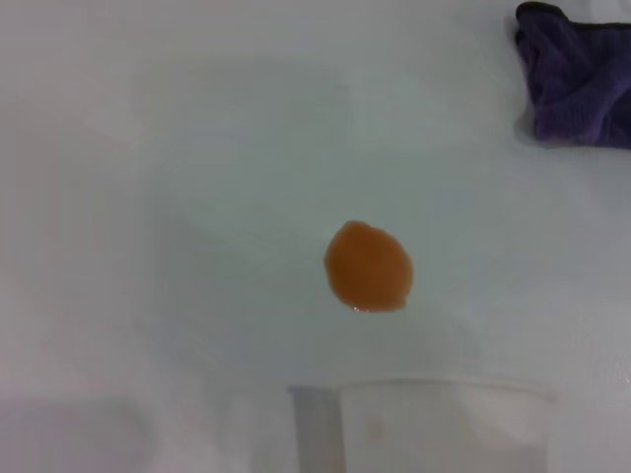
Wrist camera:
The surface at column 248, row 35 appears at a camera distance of 0.31 metres.
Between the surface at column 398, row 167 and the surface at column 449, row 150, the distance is 0.03 metres.
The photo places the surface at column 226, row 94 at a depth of 0.29 metres.
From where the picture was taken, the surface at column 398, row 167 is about 0.30 metres away.
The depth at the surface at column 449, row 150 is 0.31 metres.
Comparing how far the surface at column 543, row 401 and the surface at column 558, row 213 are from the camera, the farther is the surface at column 558, row 213.
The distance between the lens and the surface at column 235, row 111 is 0.29 metres.
